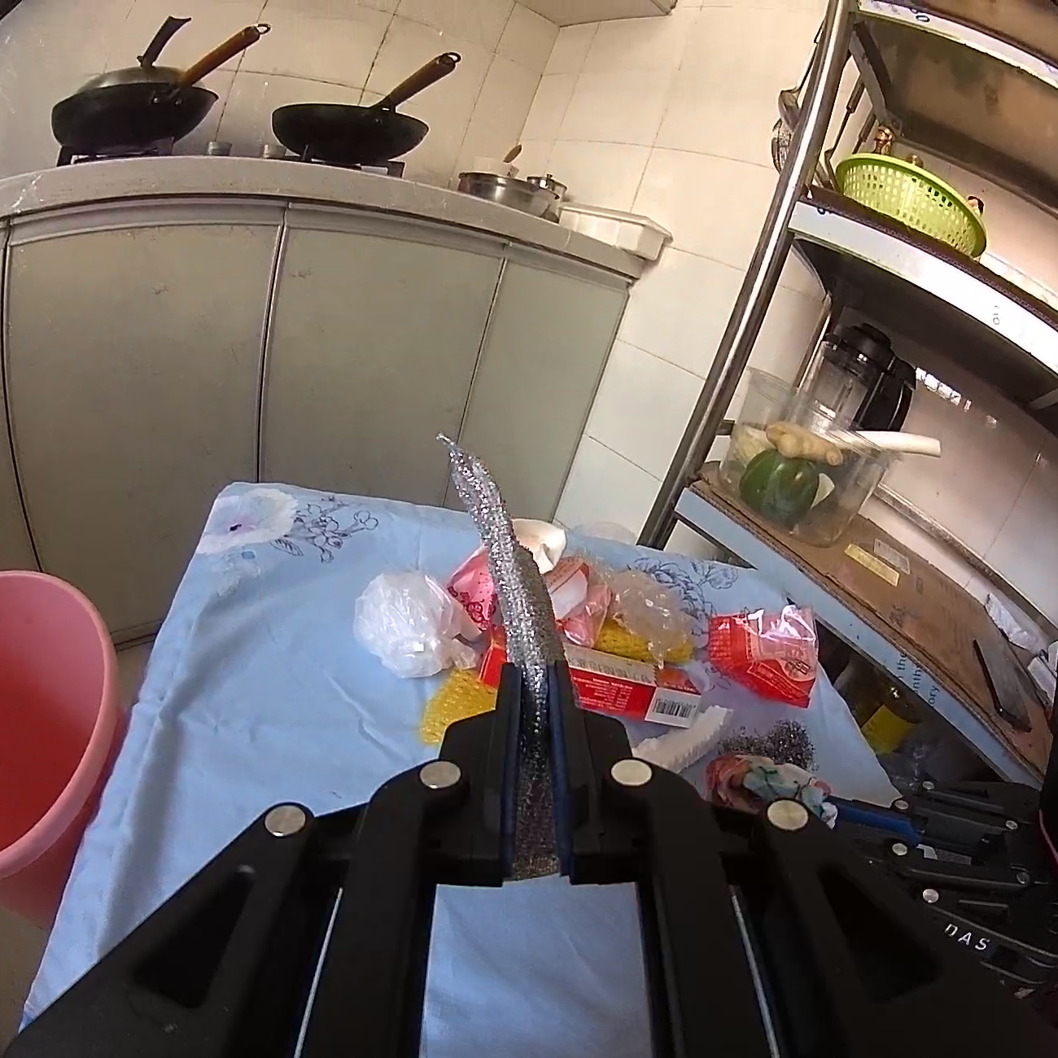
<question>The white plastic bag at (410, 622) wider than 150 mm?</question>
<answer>Nope.</answer>
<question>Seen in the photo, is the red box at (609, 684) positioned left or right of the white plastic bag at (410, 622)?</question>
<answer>right</answer>
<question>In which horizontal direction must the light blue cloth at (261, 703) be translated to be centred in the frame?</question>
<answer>right</answer>
